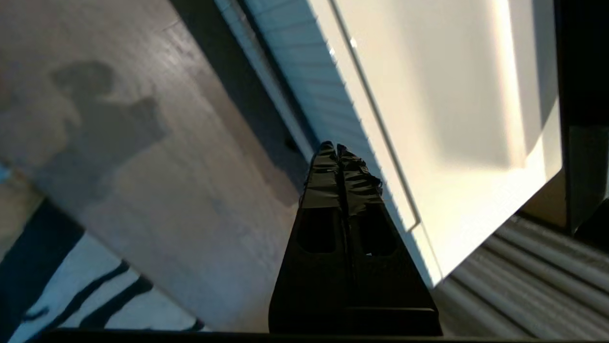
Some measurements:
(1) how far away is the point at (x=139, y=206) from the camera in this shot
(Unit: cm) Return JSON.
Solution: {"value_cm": 65.1}
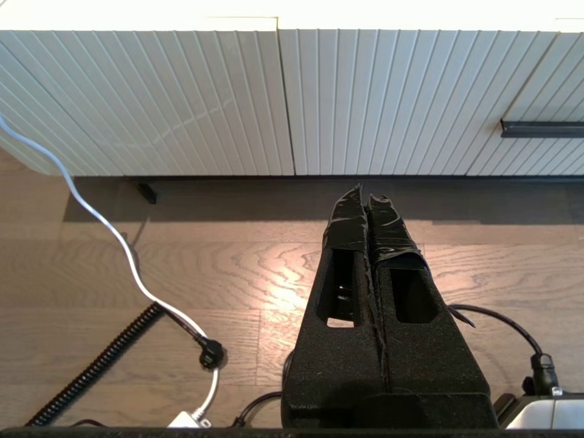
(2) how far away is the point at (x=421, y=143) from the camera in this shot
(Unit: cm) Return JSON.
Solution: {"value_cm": 60.5}
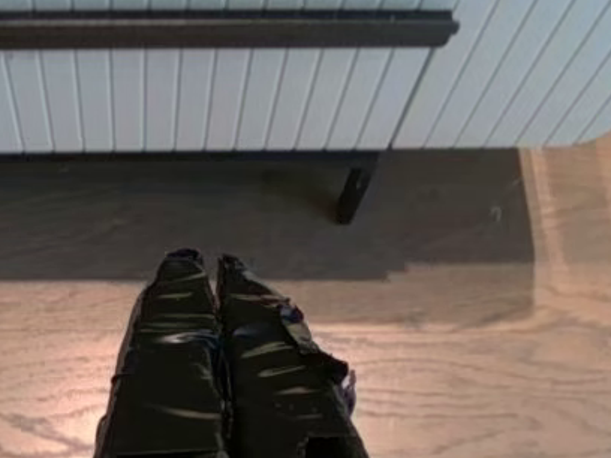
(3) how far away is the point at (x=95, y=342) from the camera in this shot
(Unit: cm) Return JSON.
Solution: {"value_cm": 72.7}
